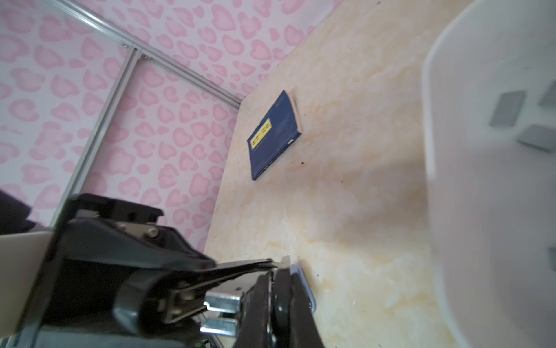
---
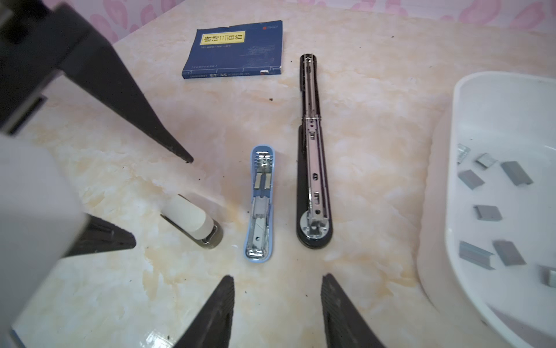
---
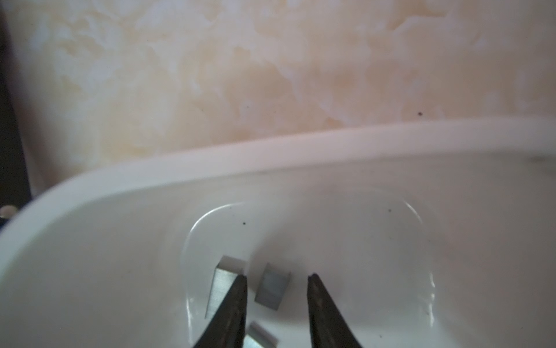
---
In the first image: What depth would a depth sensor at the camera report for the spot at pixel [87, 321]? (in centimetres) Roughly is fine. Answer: ~10 centimeters.
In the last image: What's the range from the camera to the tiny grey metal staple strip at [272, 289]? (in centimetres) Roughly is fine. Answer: ~10 centimeters.
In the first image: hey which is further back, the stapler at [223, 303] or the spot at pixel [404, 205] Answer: The spot at pixel [404, 205].
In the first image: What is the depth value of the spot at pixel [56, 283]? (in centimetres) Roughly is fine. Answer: ~10 centimeters.
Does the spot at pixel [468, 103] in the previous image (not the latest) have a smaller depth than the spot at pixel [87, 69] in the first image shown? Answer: Yes.
